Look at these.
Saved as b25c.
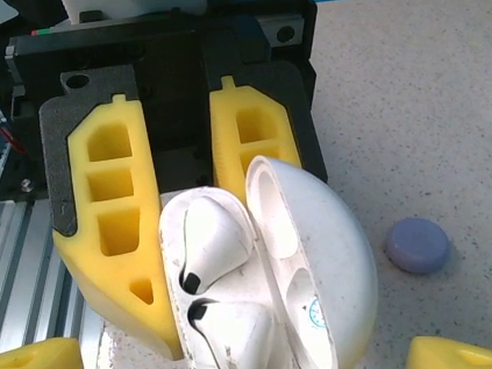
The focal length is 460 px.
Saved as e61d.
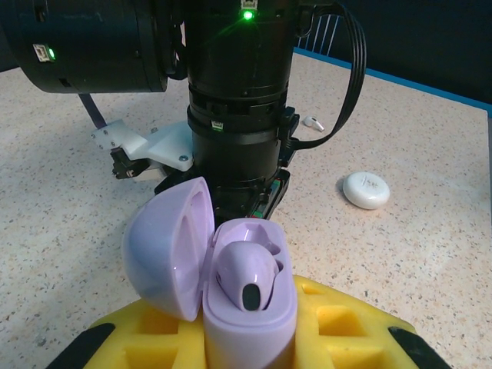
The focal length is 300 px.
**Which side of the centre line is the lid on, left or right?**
Left.

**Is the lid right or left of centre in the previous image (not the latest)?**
Right.

